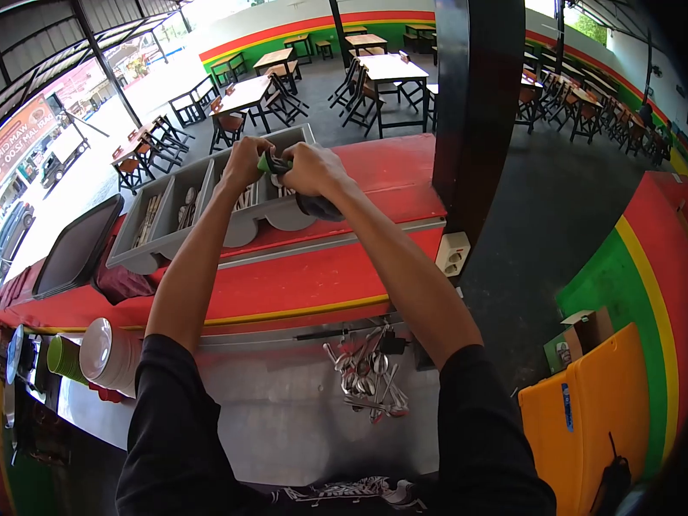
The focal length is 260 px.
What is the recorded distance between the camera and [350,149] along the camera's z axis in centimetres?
62.7

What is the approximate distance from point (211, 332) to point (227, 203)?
0.605 metres

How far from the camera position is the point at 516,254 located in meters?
1.637

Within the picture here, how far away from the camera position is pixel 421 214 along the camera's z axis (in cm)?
47.3

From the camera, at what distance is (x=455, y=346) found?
9.78 inches

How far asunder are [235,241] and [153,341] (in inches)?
10.38

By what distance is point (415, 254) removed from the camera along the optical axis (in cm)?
28.2

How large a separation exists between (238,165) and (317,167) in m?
0.130

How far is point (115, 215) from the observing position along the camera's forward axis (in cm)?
61.7

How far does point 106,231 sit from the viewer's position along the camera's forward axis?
0.563 m

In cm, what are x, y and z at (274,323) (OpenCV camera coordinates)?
(-20.2, 19.4, 74.4)

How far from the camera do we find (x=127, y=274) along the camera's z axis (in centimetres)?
47.6

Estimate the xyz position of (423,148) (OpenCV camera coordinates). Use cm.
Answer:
(19.7, -26.3, 58.2)

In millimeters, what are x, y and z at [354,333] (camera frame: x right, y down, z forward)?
(34, 223, 762)

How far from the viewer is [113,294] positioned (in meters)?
0.509
